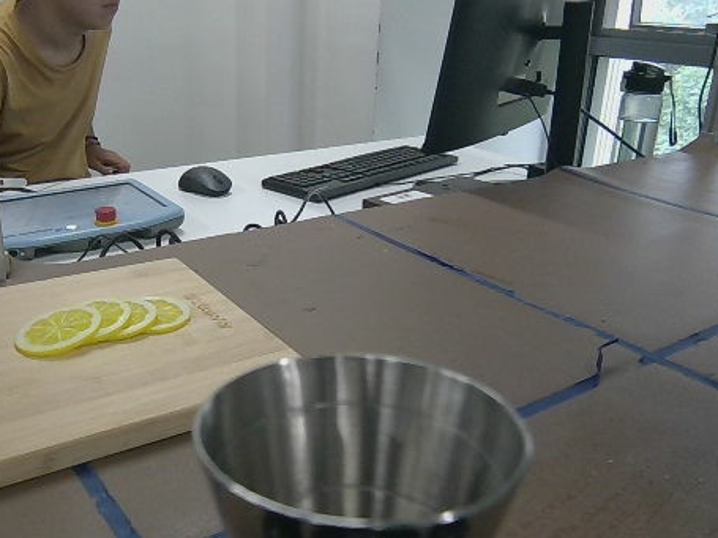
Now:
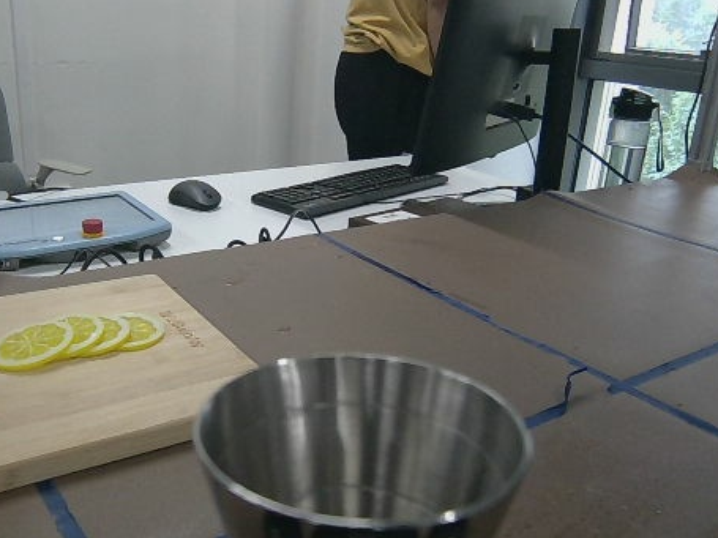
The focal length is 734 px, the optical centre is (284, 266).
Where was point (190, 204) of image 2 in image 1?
[200, 190]
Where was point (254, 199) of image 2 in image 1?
[265, 184]
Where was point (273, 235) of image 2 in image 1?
[289, 218]
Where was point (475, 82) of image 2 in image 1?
[488, 59]
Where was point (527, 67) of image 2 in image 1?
[539, 42]
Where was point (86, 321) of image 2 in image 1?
[112, 305]
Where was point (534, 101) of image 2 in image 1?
[545, 77]
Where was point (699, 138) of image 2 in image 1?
[713, 110]
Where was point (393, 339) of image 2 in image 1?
[418, 317]
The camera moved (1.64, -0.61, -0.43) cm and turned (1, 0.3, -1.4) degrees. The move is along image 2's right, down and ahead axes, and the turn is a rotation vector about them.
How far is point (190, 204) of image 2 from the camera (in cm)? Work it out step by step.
Match in image 1: (200, 190)
Lens distortion: small
Without the rotation = (200, 190) rotated by (-1, -0.3, 1.4) degrees = (198, 201)
Shift in x = 198 - 190 = 8 px, too small to triangulate
Depth: about 129.9 cm
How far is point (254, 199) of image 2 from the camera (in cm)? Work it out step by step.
Match in image 1: (265, 184)
Lens distortion: small
Without the rotation = (265, 184) rotated by (-1, -0.3, 1.4) degrees = (263, 196)
Shift in x = 263 - 254 = 9 px, too small to triangulate
Depth: about 134.1 cm
